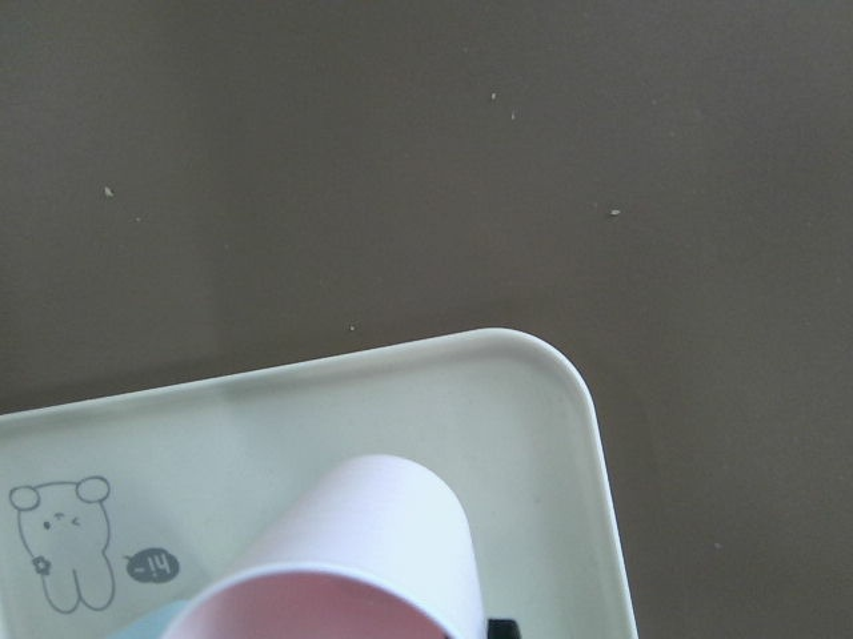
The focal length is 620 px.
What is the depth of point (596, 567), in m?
0.226
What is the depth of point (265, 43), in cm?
24.8
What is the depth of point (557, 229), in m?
0.223
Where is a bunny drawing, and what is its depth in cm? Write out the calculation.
Pixel: (60, 546)
Endpoints: (58, 482), (75, 610)
Apparent span = sqrt((75 - 58)**2 + (610 - 482)**2) = 129 px
Actual span ~ 6.2 cm
Distance = focal length * actual span / apparent span = 620 * 6.2 / 129 = 29.8 cm
